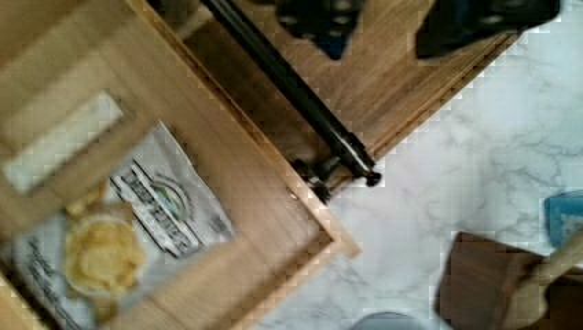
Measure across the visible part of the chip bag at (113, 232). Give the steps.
Physical size ~ 10.4 cm
Edges: (84, 195), (157, 286)
Size in the image = sqrt((157 - 84)**2 + (286 - 195)**2) = 117 px
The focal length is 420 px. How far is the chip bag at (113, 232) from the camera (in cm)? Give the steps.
Distance = focal length * physical size / size in the image = 420 * 10.4 / 117 = 37.3 cm
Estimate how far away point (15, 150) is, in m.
0.406
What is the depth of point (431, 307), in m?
0.442
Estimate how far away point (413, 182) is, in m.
0.445
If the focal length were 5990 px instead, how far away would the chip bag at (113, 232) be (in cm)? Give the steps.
Distance = focal length * physical size / size in the image = 5990 * 10.4 / 117 = 532.4 cm
